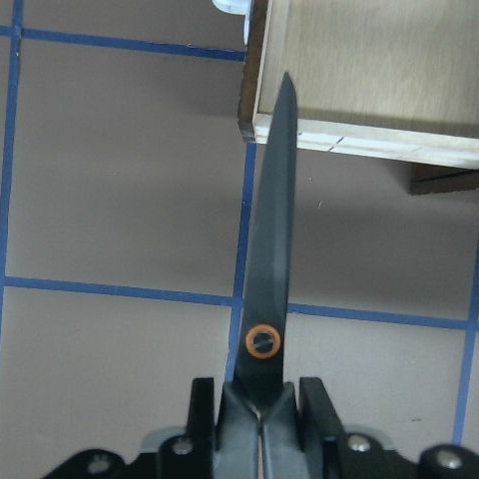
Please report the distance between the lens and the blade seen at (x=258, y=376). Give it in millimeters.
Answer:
140 mm.
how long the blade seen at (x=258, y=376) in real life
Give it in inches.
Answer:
4 in.
